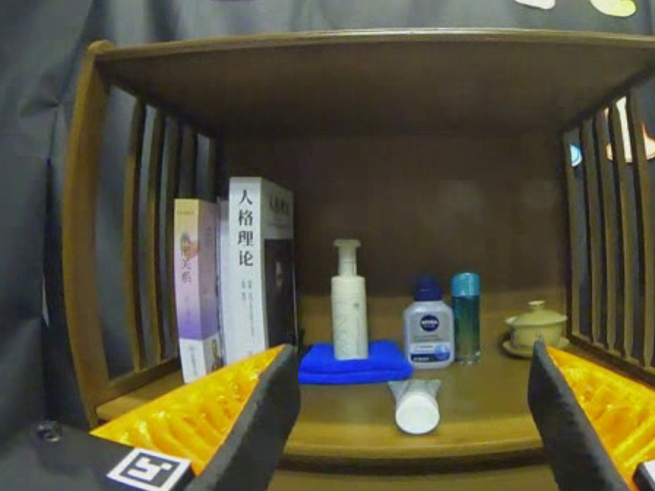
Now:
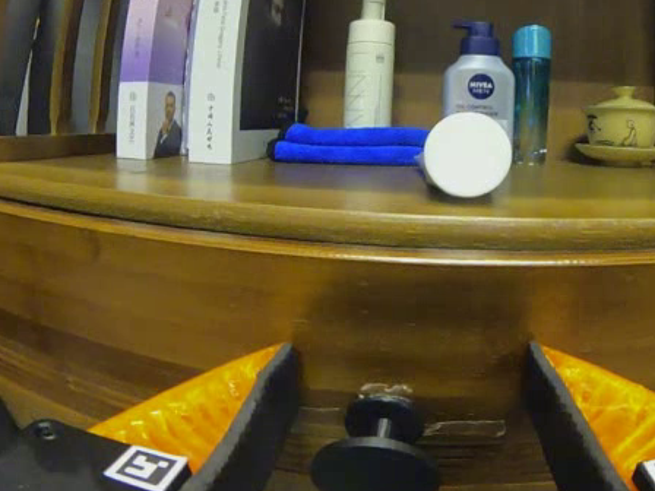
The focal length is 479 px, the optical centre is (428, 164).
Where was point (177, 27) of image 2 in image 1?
[211, 296]
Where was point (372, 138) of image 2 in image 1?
[357, 367]
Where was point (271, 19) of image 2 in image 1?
[277, 285]
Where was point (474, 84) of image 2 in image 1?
[424, 321]
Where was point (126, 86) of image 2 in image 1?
[185, 341]
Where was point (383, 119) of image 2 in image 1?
[363, 348]
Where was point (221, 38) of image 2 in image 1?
[252, 316]
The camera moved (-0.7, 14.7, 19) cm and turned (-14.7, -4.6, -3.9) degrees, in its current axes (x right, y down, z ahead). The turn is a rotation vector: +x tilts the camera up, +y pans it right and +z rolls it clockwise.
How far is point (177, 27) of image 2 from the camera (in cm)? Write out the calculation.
In image 1: (211, 296)
Lens distortion: too large to triangulate
Depth by eye ≈ 32.9 cm
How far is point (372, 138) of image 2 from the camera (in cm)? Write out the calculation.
In image 1: (357, 367)
Lens distortion: too large to triangulate
Depth by eye ≈ 36.4 cm
